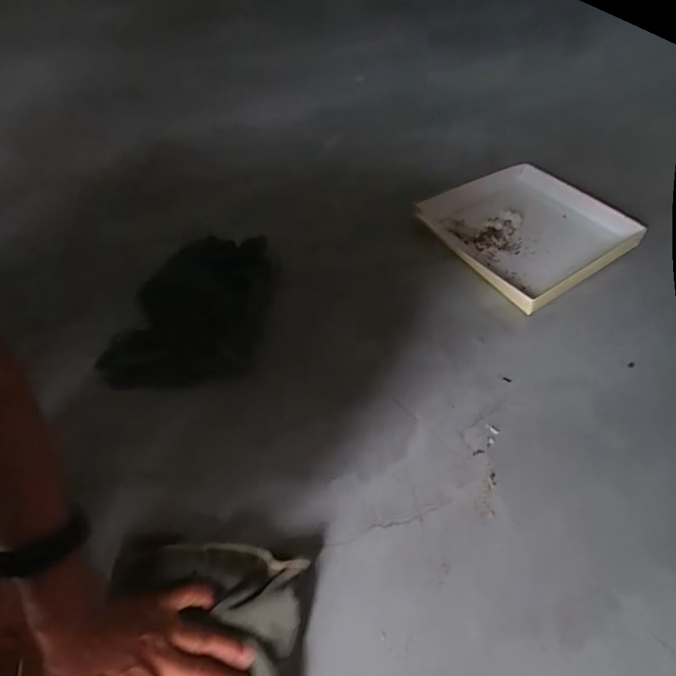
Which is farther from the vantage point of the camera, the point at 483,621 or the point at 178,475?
the point at 178,475

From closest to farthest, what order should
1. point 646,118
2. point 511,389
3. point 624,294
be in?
point 511,389 < point 624,294 < point 646,118

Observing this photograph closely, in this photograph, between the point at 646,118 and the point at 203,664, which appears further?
the point at 646,118

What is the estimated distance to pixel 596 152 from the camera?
1120 mm

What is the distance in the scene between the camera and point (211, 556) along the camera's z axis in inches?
17.00

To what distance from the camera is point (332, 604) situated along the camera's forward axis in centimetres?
42.3

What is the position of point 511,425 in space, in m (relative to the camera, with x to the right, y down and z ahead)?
(0.196, 0.098, 0.527)

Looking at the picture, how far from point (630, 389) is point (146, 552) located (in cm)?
55.7

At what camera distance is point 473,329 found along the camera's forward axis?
615 mm

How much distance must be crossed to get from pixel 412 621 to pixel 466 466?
0.522 ft

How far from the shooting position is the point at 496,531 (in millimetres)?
458

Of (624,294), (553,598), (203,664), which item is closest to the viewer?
(203,664)

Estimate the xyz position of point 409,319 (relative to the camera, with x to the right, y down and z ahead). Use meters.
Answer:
(0.094, -0.024, 0.618)

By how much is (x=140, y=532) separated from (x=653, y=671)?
0.464 metres

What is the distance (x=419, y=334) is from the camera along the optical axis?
0.608m

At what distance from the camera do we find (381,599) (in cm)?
42.5

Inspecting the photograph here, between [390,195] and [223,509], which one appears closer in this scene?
[223,509]

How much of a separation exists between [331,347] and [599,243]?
0.443 meters

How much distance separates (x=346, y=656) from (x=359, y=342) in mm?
331

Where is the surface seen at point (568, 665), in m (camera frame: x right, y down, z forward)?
(0.194, 0.275, 0.392)

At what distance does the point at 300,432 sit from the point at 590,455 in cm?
31.3

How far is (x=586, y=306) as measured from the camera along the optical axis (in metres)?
0.644

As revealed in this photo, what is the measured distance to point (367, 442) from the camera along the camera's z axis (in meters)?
0.515
